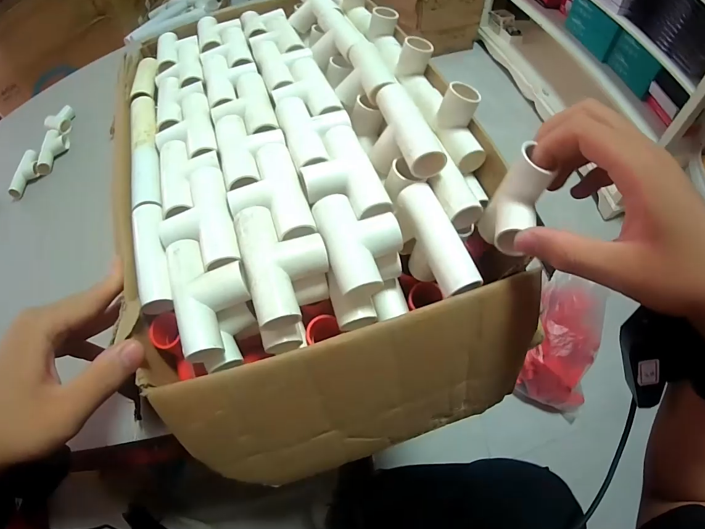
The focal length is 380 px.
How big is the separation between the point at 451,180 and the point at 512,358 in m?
0.122

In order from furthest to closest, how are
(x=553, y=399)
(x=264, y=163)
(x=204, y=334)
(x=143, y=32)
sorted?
1. (x=143, y=32)
2. (x=553, y=399)
3. (x=264, y=163)
4. (x=204, y=334)

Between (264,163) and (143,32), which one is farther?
(143,32)

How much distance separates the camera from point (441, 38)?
1.263 m

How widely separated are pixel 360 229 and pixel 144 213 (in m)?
0.144

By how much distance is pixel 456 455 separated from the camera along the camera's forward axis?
0.733m

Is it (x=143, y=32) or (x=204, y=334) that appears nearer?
(x=204, y=334)

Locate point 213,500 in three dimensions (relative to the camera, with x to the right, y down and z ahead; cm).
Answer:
(-24.7, 41.9, 54.8)

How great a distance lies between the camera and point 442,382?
0.735ft

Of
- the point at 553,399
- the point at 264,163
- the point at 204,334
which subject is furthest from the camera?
the point at 553,399

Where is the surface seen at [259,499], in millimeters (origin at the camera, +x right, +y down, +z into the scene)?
(-174, 439, 597)

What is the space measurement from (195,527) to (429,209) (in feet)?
2.148

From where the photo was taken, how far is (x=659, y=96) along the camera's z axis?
805 millimetres

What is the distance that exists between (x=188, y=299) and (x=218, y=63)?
225mm

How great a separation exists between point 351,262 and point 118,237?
6.41 inches

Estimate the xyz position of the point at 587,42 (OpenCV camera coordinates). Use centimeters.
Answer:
(82.9, -78.9, 97.9)

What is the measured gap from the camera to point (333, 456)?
0.760ft

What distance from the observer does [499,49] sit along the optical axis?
132.2 centimetres

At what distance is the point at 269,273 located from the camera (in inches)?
7.87

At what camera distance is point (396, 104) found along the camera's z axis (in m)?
0.231

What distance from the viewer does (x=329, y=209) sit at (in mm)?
219

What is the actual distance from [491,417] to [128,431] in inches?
30.51
